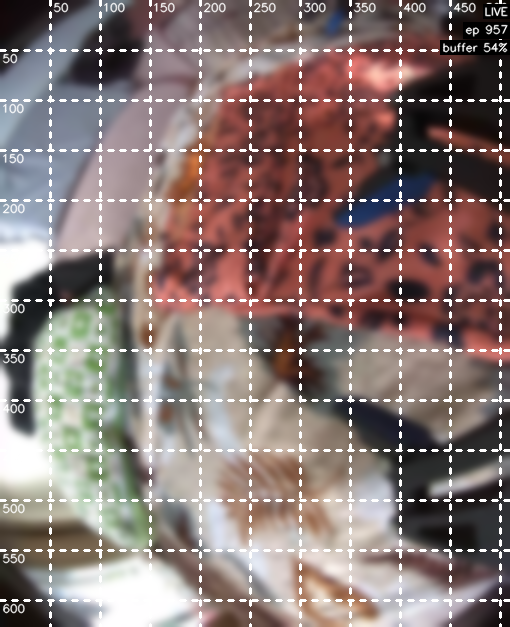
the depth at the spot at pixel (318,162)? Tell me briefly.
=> Roughly 198 mm from the viewpoint.
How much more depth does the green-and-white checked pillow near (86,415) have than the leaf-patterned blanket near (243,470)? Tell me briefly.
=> Close to 61 mm.
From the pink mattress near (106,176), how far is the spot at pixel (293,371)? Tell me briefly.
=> Best guess: 607 mm.
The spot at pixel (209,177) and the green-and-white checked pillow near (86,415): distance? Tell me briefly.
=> The distance is about 411 mm.
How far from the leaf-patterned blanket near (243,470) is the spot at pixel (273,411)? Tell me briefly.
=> Straight line: 86 mm.
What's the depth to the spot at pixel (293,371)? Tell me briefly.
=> Close to 196 mm.
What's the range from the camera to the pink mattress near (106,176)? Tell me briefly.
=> It's 413 mm away.
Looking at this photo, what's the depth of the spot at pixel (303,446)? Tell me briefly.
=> That's 176 mm.
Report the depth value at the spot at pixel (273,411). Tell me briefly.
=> Close to 199 mm.
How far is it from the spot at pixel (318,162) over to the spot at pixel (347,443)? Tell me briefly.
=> I get 248 mm.
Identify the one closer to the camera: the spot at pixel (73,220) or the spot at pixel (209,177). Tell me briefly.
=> The spot at pixel (209,177) is in front.
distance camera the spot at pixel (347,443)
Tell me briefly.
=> About 150 mm from the camera.
